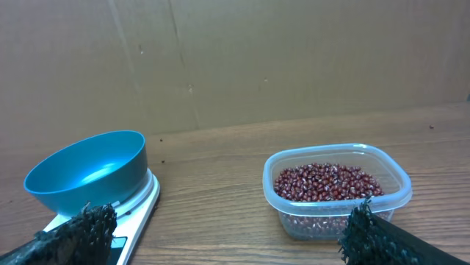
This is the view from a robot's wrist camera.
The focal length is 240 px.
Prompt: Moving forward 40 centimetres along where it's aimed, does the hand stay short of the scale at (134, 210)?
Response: No.

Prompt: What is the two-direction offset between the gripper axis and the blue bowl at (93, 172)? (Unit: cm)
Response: left: 25.2, down: 17.3

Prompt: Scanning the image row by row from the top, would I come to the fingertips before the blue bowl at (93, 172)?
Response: No.

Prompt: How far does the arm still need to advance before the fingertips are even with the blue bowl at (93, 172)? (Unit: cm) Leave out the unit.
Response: 28.2

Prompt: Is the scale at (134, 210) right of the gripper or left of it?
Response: left

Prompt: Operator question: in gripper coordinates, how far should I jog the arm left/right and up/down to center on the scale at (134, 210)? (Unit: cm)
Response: left: 14.8, down: 18.3

